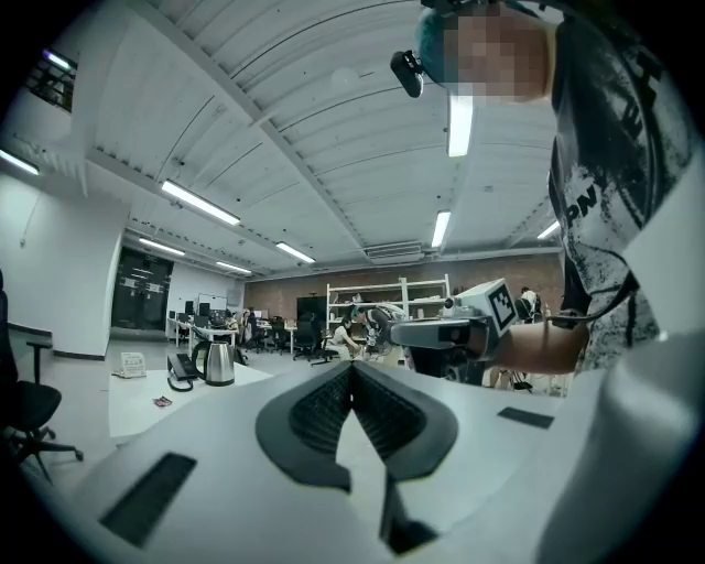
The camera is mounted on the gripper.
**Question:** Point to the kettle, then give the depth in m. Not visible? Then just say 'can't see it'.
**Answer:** (219, 360), 0.64 meters

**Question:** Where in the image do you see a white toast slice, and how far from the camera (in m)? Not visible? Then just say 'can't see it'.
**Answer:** can't see it

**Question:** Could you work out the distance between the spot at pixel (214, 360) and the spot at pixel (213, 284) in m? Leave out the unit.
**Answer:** 5.50

